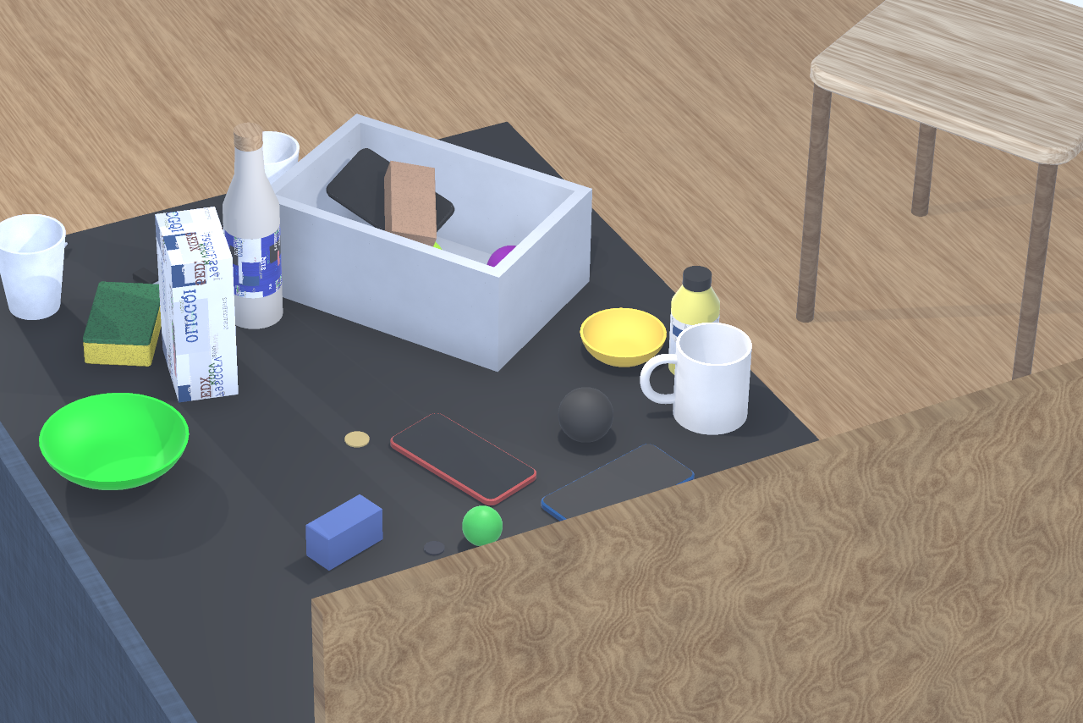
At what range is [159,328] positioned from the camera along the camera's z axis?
3.522 meters

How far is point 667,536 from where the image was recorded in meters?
2.546

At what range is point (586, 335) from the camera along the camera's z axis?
3.506 meters

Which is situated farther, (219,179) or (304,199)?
(219,179)

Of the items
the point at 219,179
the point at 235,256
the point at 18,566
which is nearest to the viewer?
the point at 18,566

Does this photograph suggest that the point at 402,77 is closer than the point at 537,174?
No

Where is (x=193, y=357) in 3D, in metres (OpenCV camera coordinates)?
(-0.359, -0.004, 3.397)

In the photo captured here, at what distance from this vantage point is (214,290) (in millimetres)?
3356

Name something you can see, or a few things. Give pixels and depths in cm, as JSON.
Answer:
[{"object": "mug", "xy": [706, 378], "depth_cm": 335.7}, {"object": "bottle", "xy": [253, 234], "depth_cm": 346.6}]

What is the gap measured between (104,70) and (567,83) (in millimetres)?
818

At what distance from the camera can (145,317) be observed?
349.3 centimetres

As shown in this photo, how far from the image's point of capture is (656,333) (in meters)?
3.513

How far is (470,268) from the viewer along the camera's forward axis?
3425 mm

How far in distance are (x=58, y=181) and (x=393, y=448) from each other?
90.39 inches

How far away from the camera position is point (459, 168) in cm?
361.7

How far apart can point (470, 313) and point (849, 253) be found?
2.027m

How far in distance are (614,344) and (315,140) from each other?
2.213m

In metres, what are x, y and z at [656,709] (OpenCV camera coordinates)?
(0.092, 0.279, 2.647)
